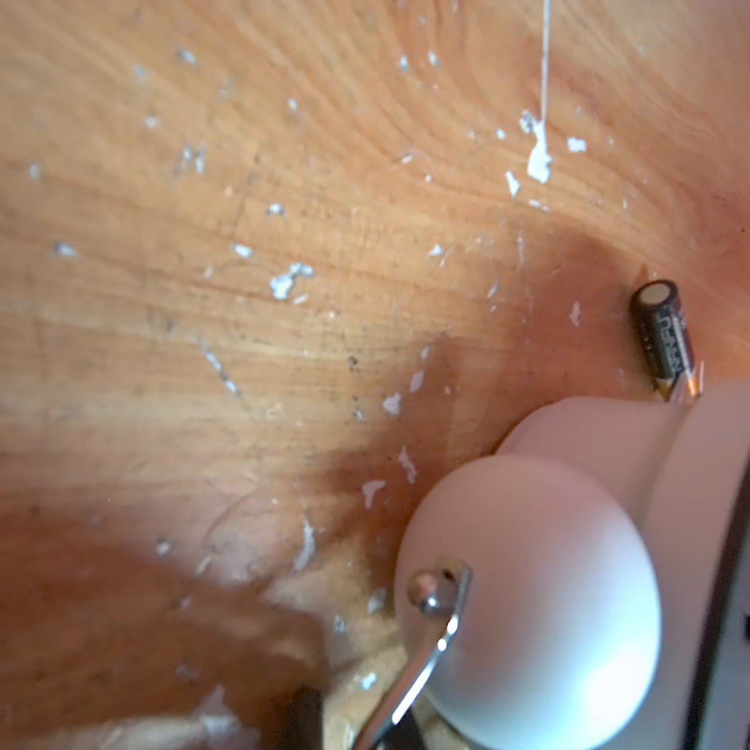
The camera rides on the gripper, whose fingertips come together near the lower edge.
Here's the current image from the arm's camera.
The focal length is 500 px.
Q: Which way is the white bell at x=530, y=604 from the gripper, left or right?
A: Looks like right.
